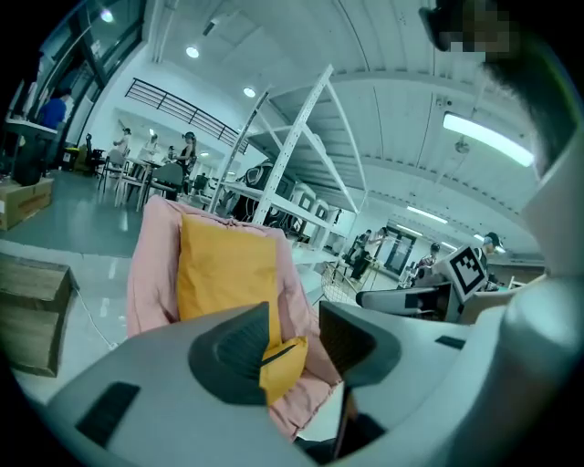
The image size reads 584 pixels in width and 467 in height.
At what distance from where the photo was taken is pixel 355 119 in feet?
5.65

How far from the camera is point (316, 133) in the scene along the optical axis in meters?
1.18

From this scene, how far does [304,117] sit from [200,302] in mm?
879

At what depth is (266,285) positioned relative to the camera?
0.47 meters

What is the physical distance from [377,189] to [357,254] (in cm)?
225.5

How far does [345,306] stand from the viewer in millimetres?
83

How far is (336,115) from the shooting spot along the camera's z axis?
2.763ft

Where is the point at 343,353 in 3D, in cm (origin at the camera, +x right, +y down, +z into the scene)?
(3.0, 6.7, 6.3)

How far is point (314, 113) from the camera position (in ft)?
2.99

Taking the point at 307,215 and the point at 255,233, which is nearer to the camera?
the point at 255,233

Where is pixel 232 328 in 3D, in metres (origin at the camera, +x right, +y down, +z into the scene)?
(-0.031, 0.049, 0.062)

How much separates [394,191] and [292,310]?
14.861 feet

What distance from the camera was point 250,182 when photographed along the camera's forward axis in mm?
849

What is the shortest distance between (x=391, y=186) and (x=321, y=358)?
4392 millimetres

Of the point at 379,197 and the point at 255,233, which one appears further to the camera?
the point at 379,197

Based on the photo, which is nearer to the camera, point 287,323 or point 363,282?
point 287,323

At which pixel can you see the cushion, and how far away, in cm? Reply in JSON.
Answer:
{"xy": [228, 274], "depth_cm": 37.0}

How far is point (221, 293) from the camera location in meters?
0.33
